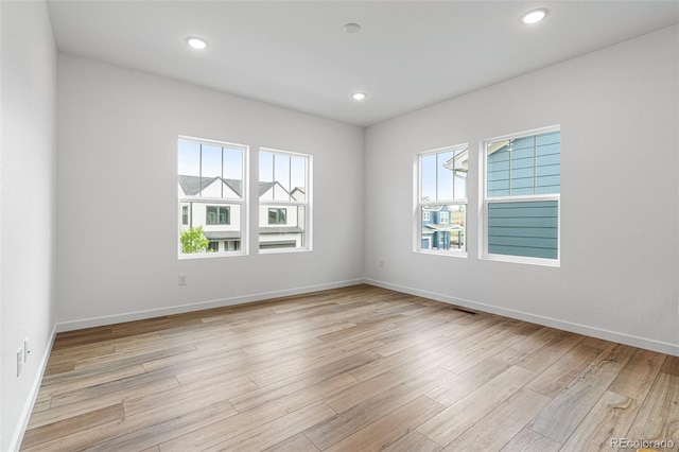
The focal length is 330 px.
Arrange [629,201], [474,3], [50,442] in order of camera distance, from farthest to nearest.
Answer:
[629,201] → [474,3] → [50,442]

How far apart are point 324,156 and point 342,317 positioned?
257 centimetres

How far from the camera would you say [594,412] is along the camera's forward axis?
1.91m

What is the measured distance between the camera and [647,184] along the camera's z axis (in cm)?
280

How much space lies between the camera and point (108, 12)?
8.41 ft

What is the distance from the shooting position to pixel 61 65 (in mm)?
3143

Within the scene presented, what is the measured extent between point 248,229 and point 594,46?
13.6 ft

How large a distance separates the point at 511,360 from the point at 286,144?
3.74 meters

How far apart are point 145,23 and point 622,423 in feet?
14.1

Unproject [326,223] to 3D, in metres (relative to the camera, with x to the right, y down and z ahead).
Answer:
(-0.21, -0.04, 5.16)

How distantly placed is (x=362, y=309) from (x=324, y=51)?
9.49ft

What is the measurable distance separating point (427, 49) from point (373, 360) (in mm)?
2806

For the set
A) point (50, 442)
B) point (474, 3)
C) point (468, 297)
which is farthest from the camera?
point (468, 297)

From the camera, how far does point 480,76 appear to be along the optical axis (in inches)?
143

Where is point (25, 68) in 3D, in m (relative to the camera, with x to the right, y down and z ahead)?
(-1.78, -0.90, 1.86)

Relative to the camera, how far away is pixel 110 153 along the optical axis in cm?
339

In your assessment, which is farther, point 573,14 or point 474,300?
point 474,300

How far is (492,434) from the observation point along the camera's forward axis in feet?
5.63

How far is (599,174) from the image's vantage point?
3064 millimetres

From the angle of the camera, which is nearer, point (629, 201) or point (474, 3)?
point (474, 3)

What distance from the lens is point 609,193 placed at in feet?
9.87

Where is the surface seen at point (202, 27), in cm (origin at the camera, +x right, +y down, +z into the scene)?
(-115, -167, 274)

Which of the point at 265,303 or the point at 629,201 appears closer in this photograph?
the point at 629,201
